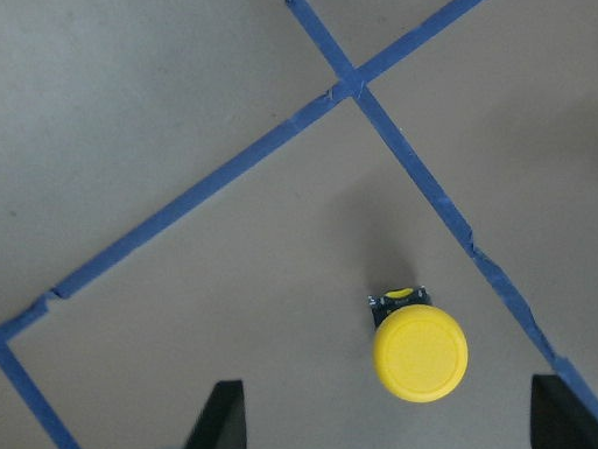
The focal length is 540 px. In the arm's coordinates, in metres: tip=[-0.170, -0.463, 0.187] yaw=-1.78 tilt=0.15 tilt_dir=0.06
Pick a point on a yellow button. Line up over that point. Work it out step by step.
Yellow button: pixel (421, 350)
Where the gripper would land: (379, 329)
Error right in the picture: about 0.020 m
Error up in the picture: about -0.010 m
Picture right, in the arm's axes = (cos(yaw), sin(yaw)) = (cos(-1.78), sin(-1.78)) = (-0.208, -0.978)
Picture up, in the arm's axes = (-sin(yaw), cos(yaw)) = (0.978, -0.208)
Move = error right * picture right + error up * picture up = 0.020 * (-0.208, -0.978) + (-0.010) * (0.978, -0.208) = (-0.014, -0.017) m
New position = tip + move = (-0.170, -0.463) + (-0.014, -0.017) = (-0.184, -0.480) m
Distance to move = sqrt((-0.014)^2 + (-0.017)^2) = 0.022 m
Lined up already (within 0.02 m)? 0.022 >= 0.02, so no
